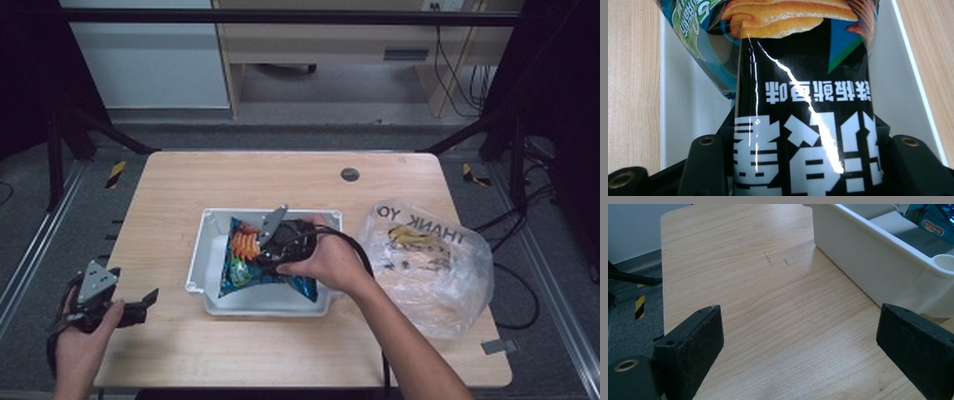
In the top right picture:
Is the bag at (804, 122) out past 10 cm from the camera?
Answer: no
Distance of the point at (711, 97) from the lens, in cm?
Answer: It's 17.8 cm away.
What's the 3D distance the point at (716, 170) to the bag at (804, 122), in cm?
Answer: The distance is about 3.3 cm.
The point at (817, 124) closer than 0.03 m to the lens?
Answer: no
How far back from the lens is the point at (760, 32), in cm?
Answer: Somewhere near 6.5 cm.
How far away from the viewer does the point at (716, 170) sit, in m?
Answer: I'd say 0.057 m.
